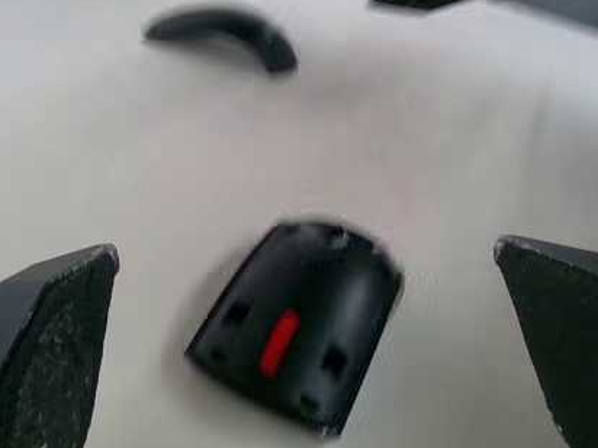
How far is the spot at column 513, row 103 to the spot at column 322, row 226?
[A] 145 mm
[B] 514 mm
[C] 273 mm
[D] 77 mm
C
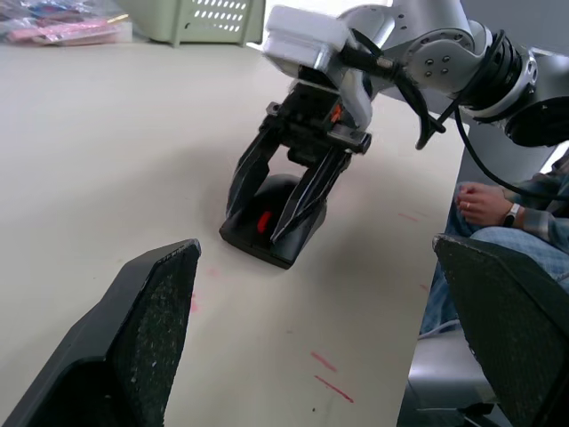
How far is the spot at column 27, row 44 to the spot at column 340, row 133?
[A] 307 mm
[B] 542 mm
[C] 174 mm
B
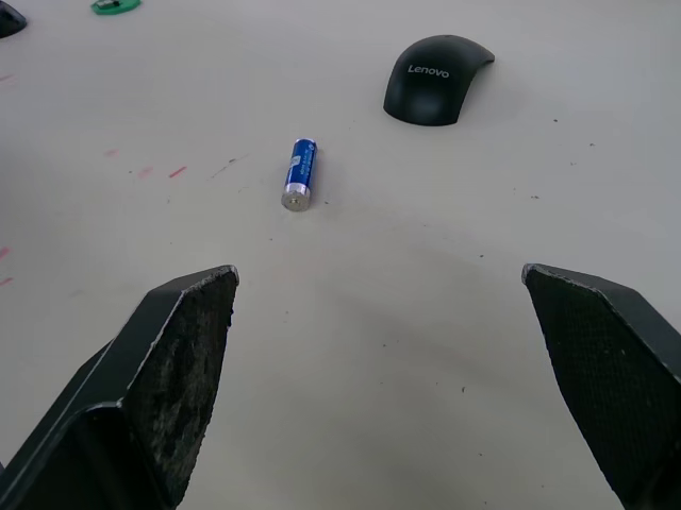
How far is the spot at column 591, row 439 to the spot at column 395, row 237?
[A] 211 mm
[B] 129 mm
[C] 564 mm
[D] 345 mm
B
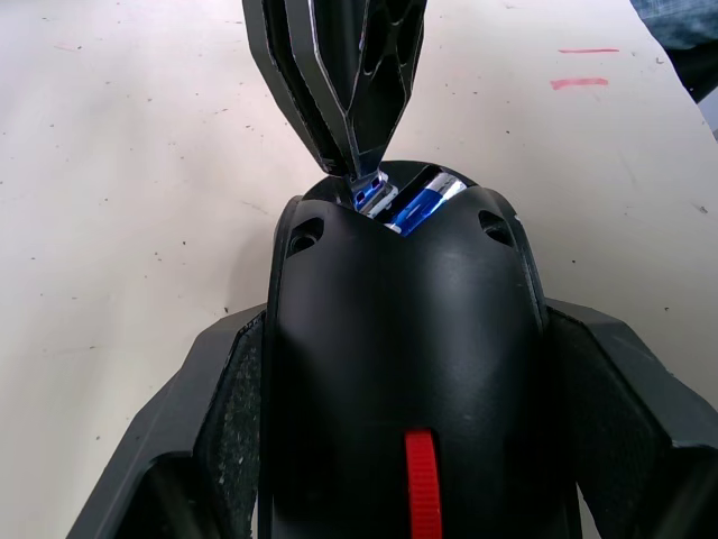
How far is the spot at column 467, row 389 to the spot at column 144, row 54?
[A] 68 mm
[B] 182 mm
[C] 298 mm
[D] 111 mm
B
